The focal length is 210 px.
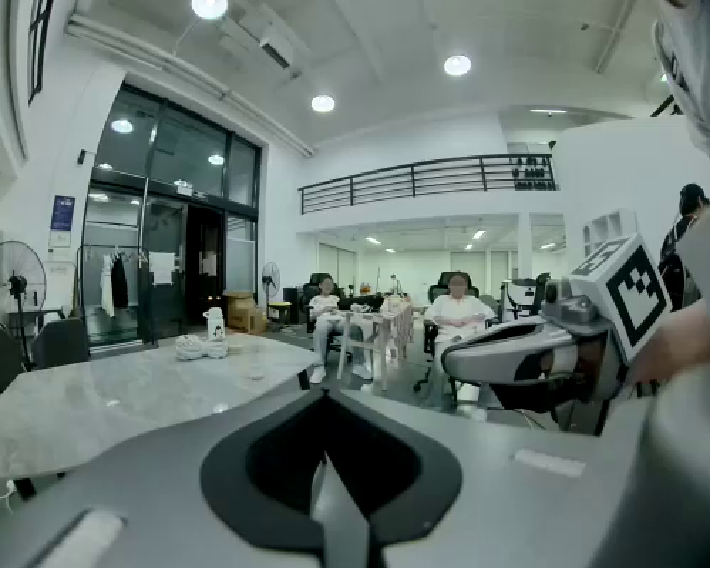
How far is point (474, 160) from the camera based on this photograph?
12.896 ft

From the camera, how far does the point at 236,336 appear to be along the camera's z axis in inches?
41.46

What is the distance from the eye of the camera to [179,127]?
8.682ft

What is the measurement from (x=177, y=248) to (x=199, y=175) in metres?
1.535

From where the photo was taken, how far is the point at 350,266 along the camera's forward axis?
26.783 feet

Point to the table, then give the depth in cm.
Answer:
(134,392), 38.5 cm

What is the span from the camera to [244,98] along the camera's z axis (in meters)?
3.067

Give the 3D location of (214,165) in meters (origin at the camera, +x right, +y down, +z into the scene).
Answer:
(-2.809, -2.475, 3.491)

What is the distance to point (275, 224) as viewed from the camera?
15.707 feet

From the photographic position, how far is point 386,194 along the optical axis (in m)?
4.691

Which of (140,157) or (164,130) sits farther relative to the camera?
(164,130)

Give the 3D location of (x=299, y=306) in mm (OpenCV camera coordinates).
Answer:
(-1233, 512, 4655)

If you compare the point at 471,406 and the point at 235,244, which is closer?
the point at 471,406

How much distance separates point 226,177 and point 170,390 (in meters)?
4.725

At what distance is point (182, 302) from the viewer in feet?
10.015

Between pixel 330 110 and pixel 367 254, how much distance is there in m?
4.927

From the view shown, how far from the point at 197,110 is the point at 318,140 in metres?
3.212

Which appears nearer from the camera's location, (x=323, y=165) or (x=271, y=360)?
(x=271, y=360)
